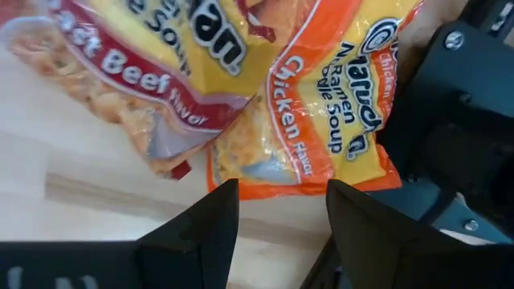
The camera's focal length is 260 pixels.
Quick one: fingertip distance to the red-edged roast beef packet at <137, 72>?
78 millimetres
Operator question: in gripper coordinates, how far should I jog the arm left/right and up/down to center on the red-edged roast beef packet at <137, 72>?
61 millimetres to the left, 47 millimetres up
